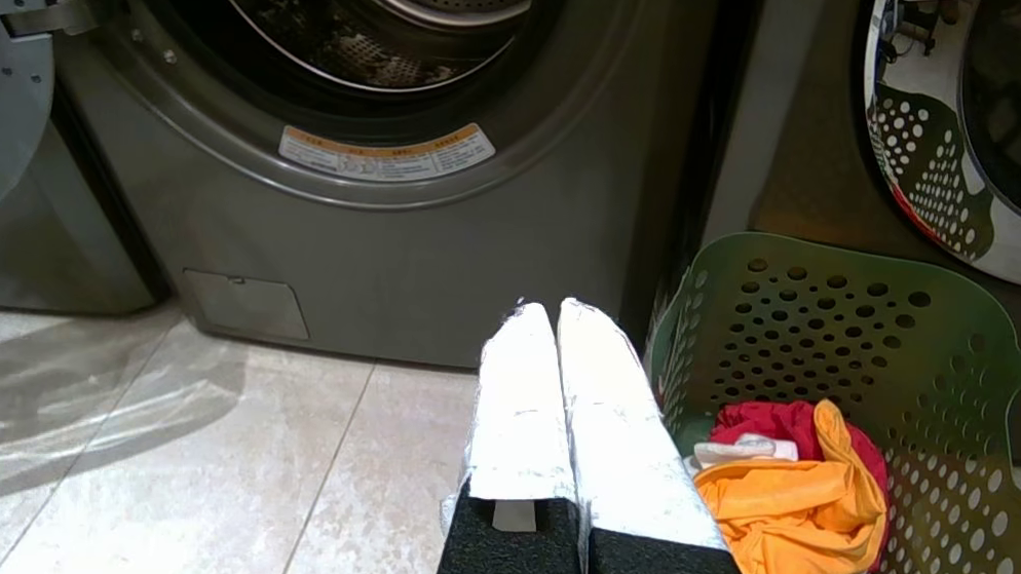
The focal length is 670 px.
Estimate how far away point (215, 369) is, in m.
1.007
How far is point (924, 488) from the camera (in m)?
0.663
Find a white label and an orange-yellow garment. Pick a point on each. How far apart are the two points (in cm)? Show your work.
White label: at (421, 160), depth: about 74.7 cm
Orange-yellow garment: at (796, 509), depth: about 64.8 cm
Difference in the image plane: about 52.9 cm
Depth difference = 74.7 - 64.8 = 9.9 cm
Straight-line distance = sqrt(difference in the image plane^2 + depth difference^2) = sqrt(52.9^2 + 9.9^2) = 53.8 cm
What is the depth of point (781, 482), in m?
0.663
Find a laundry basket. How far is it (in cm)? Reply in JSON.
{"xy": [800, 319], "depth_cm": 73.7}
